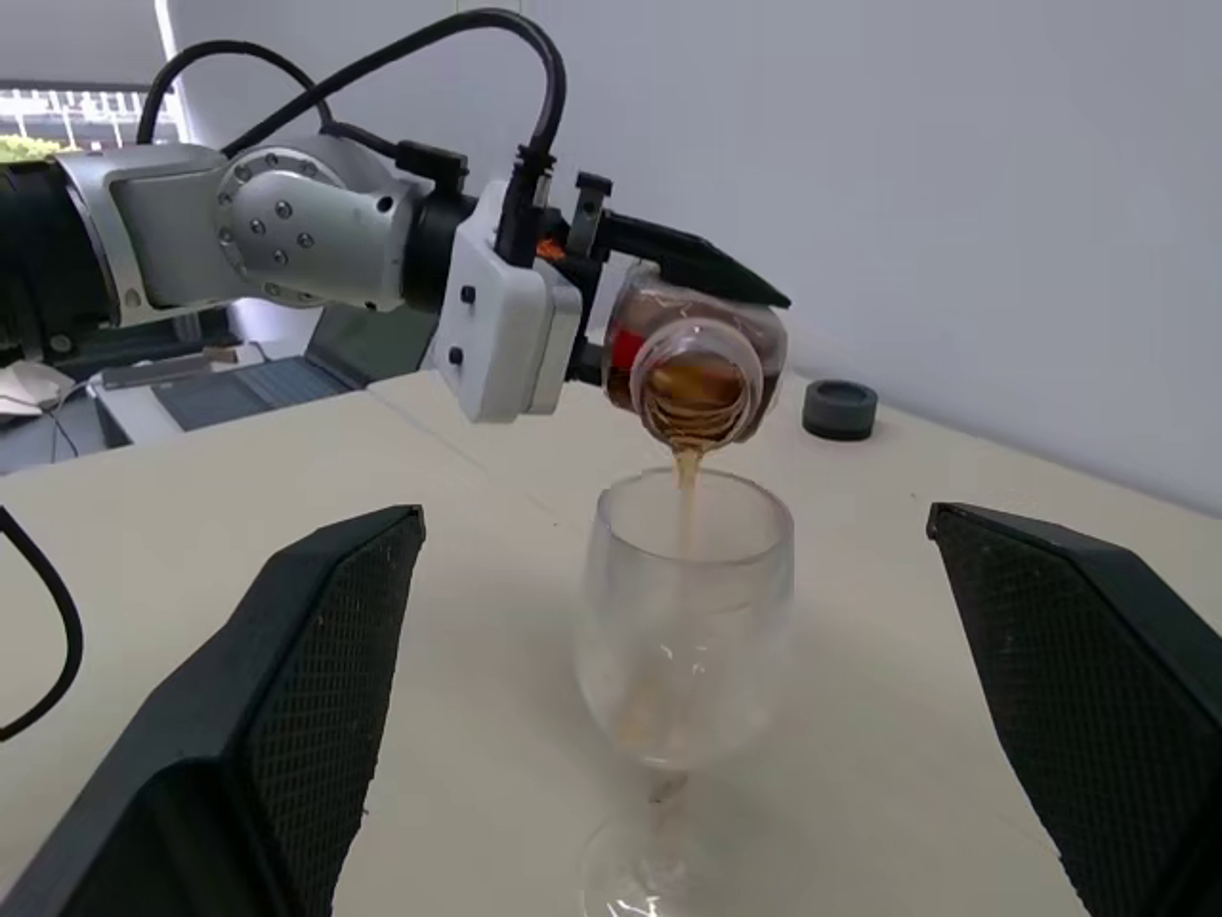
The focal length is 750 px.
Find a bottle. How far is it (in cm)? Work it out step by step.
Position in the image: (694, 362)
Edges: (607, 337), (771, 398)
Size in pixels = √((771 - 607)² + (398 - 337)²) = 175 px
True size ≈ 5.5 cm
Depth = focal length · true size / size in pixels = 750 · 5.5 / 175 = 23.6 cm
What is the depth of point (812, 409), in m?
0.649
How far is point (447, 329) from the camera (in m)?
0.235
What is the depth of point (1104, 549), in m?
0.076
